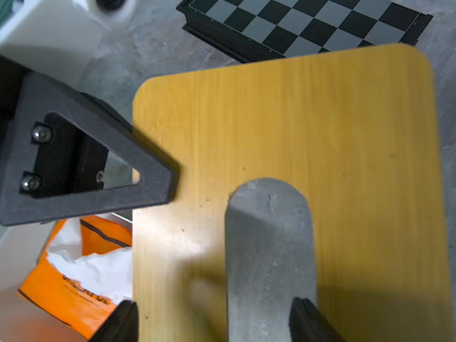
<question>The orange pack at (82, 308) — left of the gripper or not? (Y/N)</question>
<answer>Y</answer>
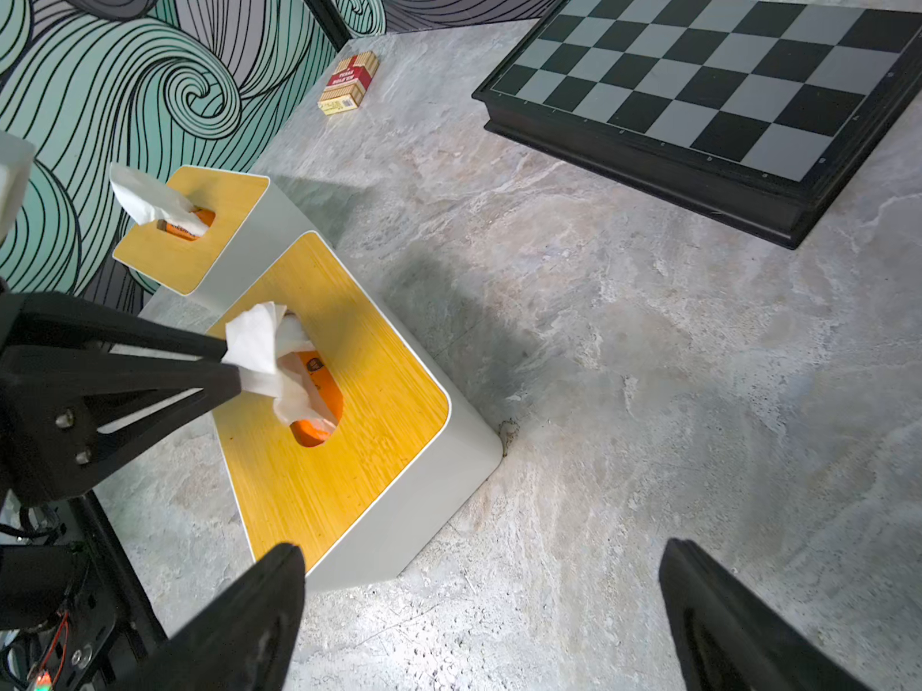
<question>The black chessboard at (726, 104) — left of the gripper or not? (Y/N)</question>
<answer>N</answer>
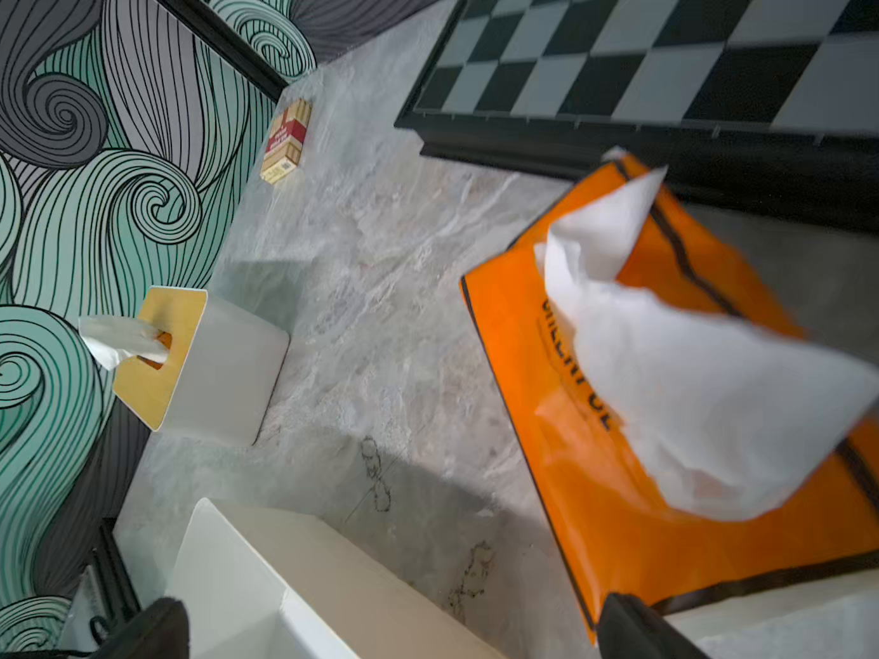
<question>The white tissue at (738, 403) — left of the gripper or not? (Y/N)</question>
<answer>N</answer>
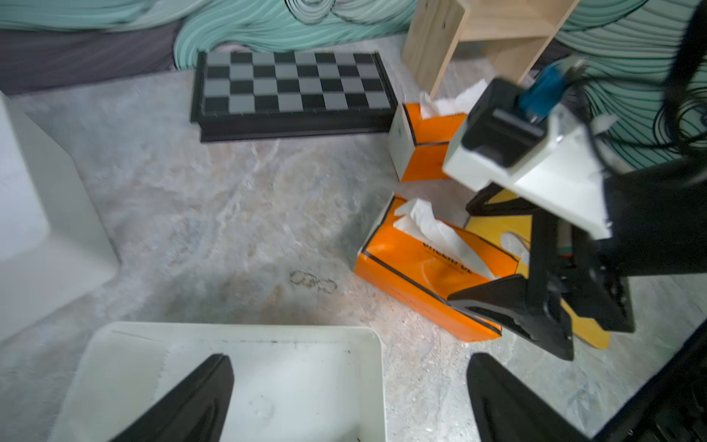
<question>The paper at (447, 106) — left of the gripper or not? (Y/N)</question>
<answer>N</answer>
